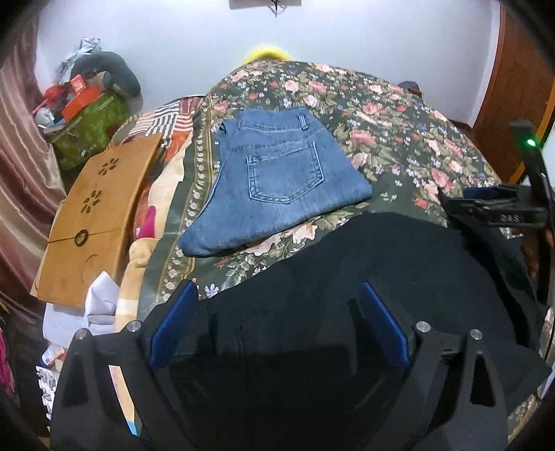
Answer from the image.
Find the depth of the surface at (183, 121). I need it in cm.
66.0 cm
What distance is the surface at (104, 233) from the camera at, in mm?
323 mm
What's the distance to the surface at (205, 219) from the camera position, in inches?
10.5 in
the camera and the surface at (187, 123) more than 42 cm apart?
yes
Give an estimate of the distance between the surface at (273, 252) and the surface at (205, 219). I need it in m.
0.109 m
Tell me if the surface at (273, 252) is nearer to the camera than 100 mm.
no
